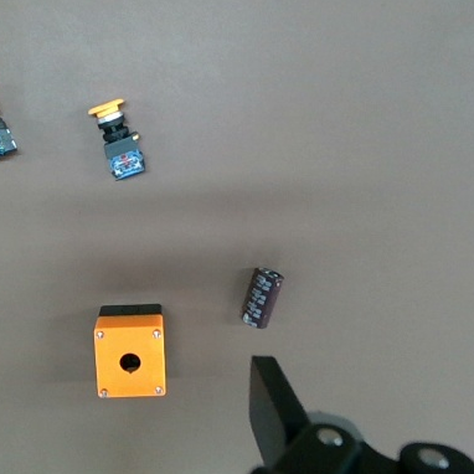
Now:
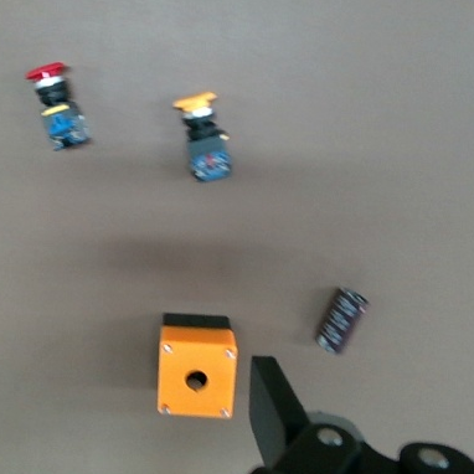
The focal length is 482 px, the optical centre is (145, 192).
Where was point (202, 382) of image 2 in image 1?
[136, 364]
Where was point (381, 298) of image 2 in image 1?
[297, 274]
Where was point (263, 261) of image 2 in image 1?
[186, 249]
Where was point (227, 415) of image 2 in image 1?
[162, 392]
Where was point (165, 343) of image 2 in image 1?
[99, 330]
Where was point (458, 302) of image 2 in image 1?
[364, 271]
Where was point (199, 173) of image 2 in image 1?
[116, 171]
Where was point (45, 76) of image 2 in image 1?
out of view
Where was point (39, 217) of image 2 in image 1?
out of view
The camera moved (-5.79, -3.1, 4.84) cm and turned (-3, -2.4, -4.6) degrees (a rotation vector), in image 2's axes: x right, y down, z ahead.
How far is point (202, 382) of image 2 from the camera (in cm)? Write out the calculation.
In image 1: (136, 364)
Lens distortion: small
Corrected for the turn = (136, 364) rotated by (3, 2.4, 4.6) degrees = (144, 336)
Disparity in x = 144 - 202 = -58 px
Pixels from centre = 144 - 145 = -1 px
Depth = (focal length * move right - pixels from centre * move ahead) / disparity = (482 * (-5.79) - (-1) * 4.84) / (-58) = (-2790.78 - (-4.84)) / (-58) = -2785.94 / (-58) = 48.0 cm
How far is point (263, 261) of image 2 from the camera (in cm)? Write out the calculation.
In image 1: (186, 249)
Lens distortion: small
Corrected for the turn = (186, 249) rotated by (3, 2.4, 4.6) degrees = (202, 228)
Disparity in x = 202 - 263 = -61 px
Pixels from centre = 202 - 145 = 57 px
Depth = (focal length * move right - pixels from centre * move ahead) / disparity = (482 * (-5.79) - 57 * 4.84) / (-61) = (-2790.78 - 275.88) / (-61) = -3066.66 / (-61) = 50.3 cm
